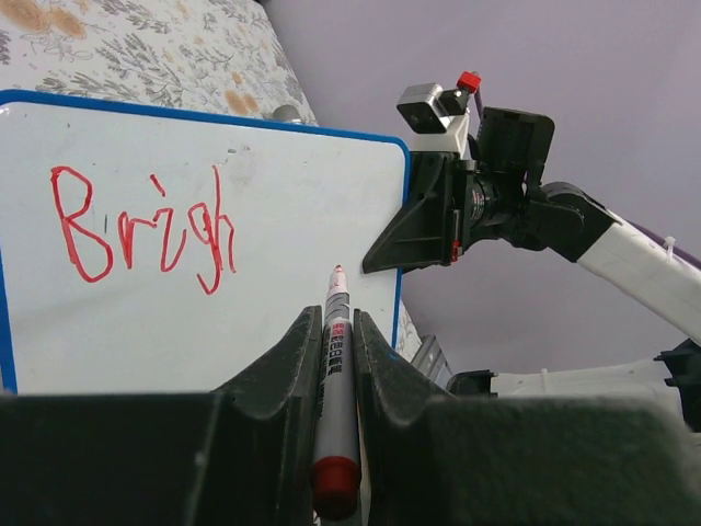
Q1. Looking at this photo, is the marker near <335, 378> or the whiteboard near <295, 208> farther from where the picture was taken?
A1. The whiteboard.

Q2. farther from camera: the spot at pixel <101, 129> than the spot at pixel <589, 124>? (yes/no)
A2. No.

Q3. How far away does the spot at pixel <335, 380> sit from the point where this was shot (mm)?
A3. 106 millimeters.

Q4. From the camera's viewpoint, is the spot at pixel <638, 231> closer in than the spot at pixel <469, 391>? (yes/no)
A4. Yes.

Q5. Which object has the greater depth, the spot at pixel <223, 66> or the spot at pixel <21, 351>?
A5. The spot at pixel <223, 66>.

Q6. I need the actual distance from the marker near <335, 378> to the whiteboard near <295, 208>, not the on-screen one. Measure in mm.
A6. 226 millimeters.

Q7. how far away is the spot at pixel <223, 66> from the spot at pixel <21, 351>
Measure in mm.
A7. 491 millimeters.

